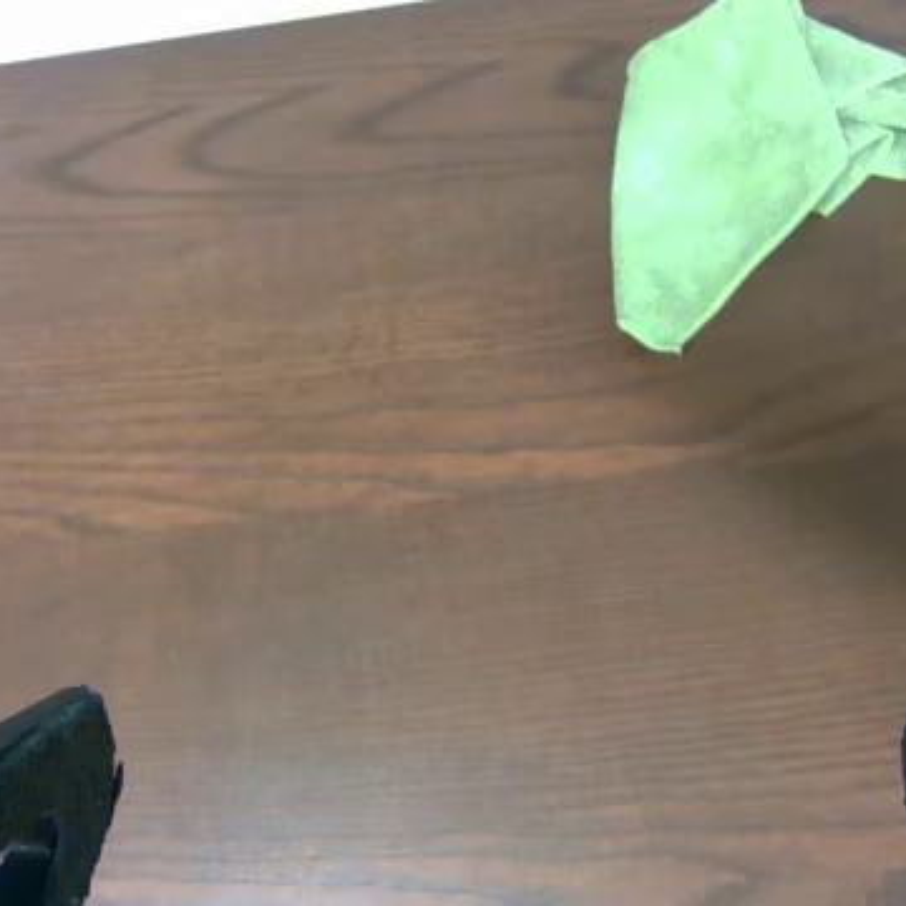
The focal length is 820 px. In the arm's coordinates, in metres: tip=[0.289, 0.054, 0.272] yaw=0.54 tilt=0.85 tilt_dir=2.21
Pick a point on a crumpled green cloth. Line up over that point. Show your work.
Crumpled green cloth: pixel (766, 152)
Spot straight below the gripper: (568, 794)
Gap right in the picture ≈ 0.113 m
Gap up in the picture ≈ 0.313 m
Picture right, in the arm's axes = (cos(yaw), sin(yaw)) = (cos(0.54), sin(0.54)) = (0.858, 0.514)
Picture up, in the arm's axes = (-sin(yaw), cos(yaw)) = (-0.514, 0.858)
Move = gap right · picture right + gap up · picture up = 0.113 · (0.858, 0.514) + 0.313 · (-0.514, 0.858) = (-0.064, 0.327) m
Goal = tip + move = (0.289, 0.054) + (-0.064, 0.327) = (0.225, 0.381) m
Distance to move = √((-0.064)² + 0.327²) = 0.333 m
Lined up to begin with (within 0.02 m)? 0.333 ≥ 0.02, so no
